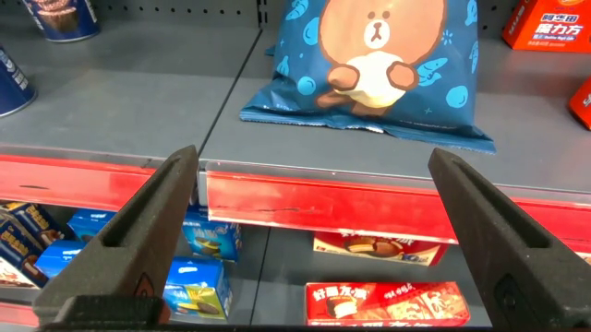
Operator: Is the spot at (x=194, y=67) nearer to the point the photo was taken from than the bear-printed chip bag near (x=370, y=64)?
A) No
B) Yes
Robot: A) No
